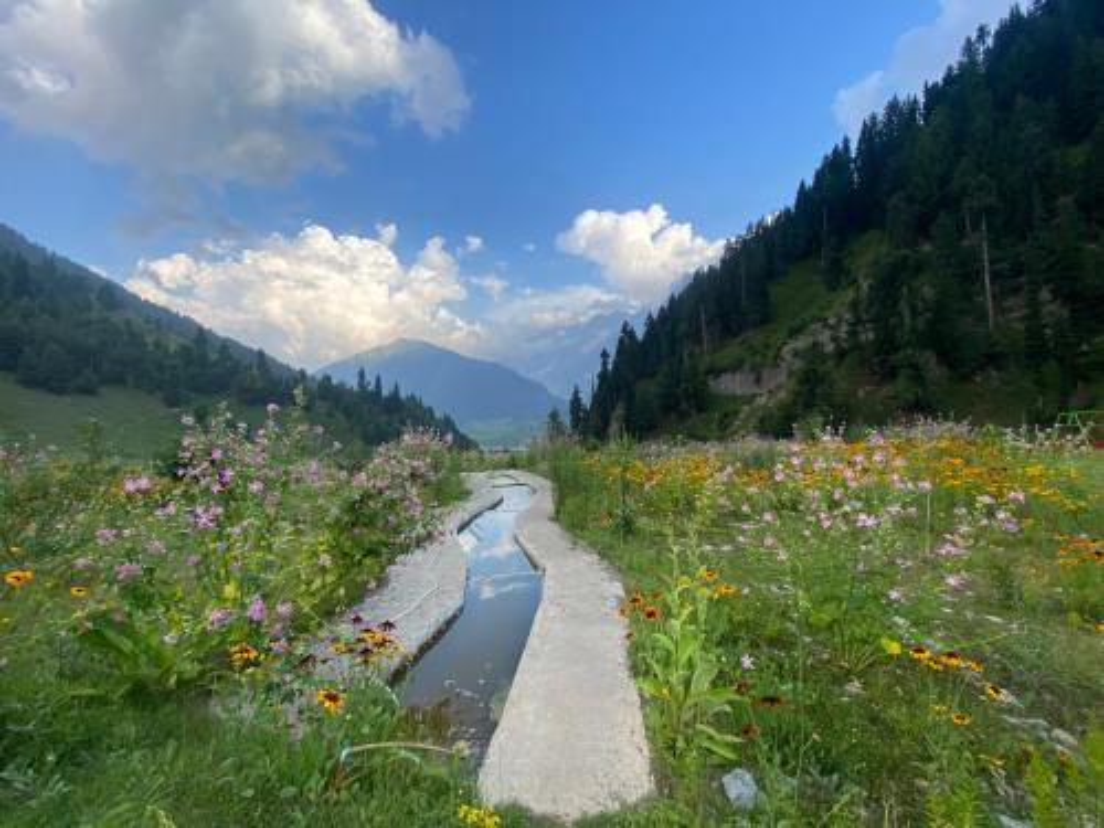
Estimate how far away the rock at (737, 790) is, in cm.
292.2
